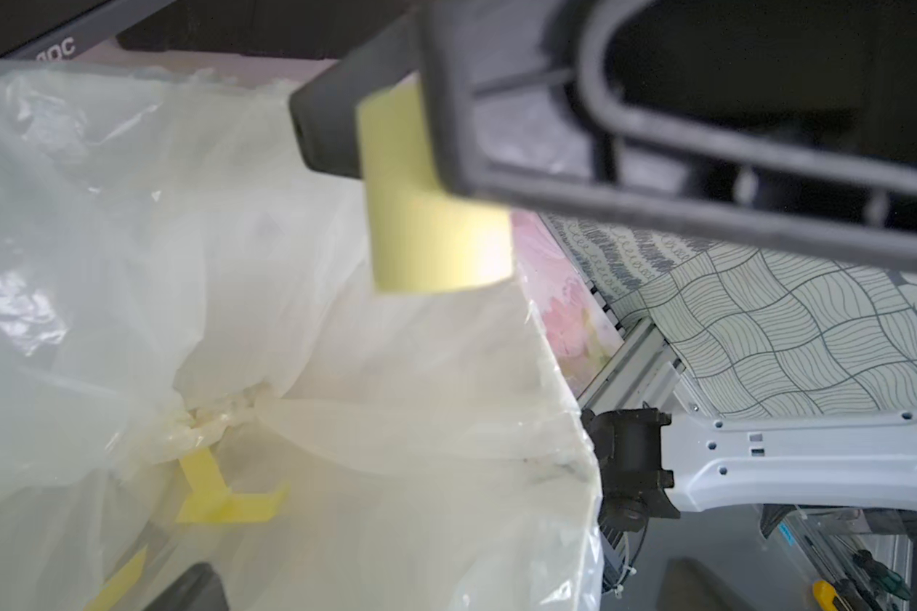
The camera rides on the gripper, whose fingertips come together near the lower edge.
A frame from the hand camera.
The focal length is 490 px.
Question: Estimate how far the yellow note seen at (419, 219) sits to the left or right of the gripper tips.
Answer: Relative to the jaws, the side-to-side position of the yellow note seen at (419, 219) is 0.3 centimetres to the left.

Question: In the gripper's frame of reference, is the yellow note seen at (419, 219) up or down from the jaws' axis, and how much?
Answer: In end-effector coordinates, the vertical delta from the gripper's pointing axis to the yellow note seen at (419, 219) is 7.1 centimetres up.

